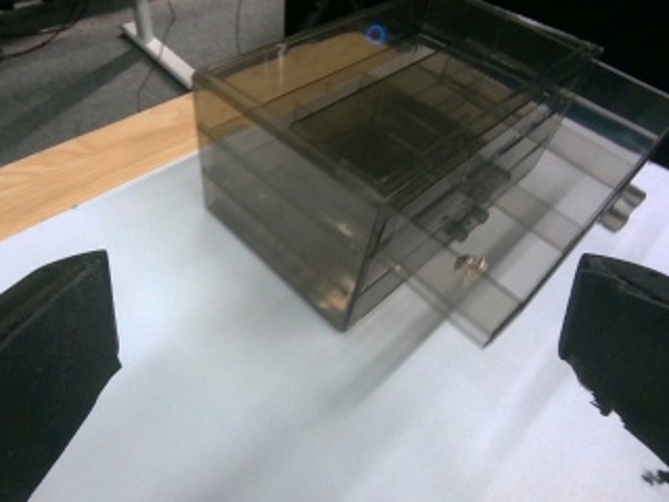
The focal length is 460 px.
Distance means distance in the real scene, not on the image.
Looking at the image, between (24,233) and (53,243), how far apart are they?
0.073ft

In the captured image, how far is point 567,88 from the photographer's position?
1.001ft

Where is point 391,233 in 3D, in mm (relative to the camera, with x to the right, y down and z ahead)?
(25, -8, 202)

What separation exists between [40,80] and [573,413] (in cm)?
169.3

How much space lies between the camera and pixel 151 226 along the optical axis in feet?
0.97

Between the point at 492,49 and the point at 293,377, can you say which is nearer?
the point at 293,377

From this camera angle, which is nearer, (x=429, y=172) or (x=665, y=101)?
(x=429, y=172)

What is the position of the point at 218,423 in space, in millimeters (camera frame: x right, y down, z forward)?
(-59, 87, 224)

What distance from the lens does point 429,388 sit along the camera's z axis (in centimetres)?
25.5

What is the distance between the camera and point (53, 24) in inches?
63.50

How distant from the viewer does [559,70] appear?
28.7cm

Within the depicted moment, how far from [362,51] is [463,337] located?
21.1cm

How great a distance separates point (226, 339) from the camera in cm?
25.4

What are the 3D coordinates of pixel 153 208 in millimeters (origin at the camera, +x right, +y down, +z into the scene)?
(-126, -30, 306)

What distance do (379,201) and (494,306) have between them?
6.1cm

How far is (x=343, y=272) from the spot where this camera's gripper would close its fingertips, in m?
0.12

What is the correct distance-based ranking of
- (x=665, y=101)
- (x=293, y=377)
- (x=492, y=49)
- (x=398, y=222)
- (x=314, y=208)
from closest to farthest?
(x=398, y=222) < (x=314, y=208) < (x=293, y=377) < (x=665, y=101) < (x=492, y=49)

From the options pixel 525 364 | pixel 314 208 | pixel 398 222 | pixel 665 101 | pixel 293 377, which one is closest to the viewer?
pixel 398 222

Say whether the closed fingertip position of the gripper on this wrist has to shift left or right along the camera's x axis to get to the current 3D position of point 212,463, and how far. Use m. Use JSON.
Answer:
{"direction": "left", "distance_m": 0.058}

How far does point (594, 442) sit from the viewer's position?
0.821ft

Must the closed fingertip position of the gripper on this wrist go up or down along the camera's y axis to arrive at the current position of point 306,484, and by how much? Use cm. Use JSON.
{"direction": "down", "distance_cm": 10.3}

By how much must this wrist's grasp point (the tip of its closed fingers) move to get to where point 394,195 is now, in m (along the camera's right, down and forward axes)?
(0.025, -0.031, 0.080)

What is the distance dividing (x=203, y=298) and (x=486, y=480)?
179mm

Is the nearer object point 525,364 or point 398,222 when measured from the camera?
point 398,222

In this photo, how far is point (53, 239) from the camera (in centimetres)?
27.7

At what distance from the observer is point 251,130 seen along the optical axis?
222 millimetres

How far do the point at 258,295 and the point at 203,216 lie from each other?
7.5 centimetres
